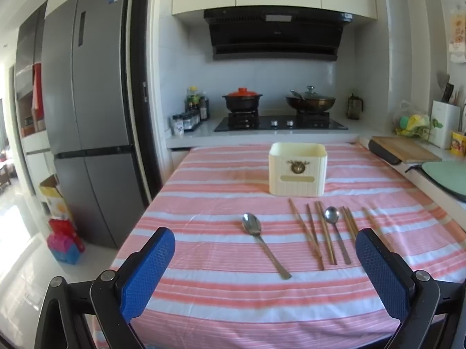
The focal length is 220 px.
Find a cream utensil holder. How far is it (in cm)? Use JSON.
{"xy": [296, 166], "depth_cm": 57.1}
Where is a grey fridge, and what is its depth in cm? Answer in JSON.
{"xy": [89, 127], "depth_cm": 91.2}
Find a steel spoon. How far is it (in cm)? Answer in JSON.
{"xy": [251, 224], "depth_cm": 47.0}
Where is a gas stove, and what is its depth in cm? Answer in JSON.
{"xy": [242, 120], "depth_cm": 125.3}
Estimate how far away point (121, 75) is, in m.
0.826
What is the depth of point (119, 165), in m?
1.005
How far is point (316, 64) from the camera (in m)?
1.437
